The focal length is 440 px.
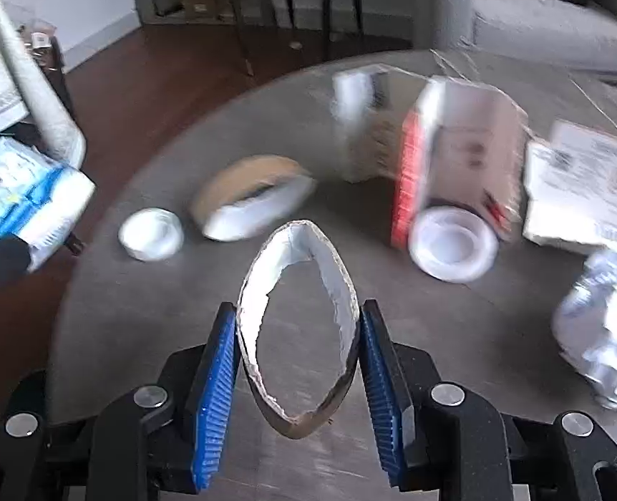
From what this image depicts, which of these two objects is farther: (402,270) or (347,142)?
(347,142)

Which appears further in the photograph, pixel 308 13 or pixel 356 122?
pixel 308 13

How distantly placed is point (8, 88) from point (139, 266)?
50.9cm

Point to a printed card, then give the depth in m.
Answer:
(600, 185), 0.191 m

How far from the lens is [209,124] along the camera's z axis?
12.12 inches

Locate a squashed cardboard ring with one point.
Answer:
[300, 332]

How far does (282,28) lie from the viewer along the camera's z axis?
1.755 m

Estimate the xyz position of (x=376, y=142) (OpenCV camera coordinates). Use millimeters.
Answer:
(37, -58, 232)

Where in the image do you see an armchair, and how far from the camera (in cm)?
[536,3], 87.5 cm

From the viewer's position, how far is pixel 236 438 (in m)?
0.159

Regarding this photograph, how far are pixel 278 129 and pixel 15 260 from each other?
201mm

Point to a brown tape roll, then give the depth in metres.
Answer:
(253, 192), 0.226 metres

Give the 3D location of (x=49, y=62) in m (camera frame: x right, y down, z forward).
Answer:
(-0.961, -0.667, 1.309)

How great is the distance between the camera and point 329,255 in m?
0.126

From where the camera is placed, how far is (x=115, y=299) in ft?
0.682

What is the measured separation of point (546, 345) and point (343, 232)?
4.53 inches

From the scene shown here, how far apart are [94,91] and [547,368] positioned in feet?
6.069

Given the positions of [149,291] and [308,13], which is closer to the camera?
[149,291]

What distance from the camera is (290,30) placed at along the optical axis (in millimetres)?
1706

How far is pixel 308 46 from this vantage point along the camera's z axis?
158.8 centimetres

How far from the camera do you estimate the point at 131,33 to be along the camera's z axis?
2.018 m
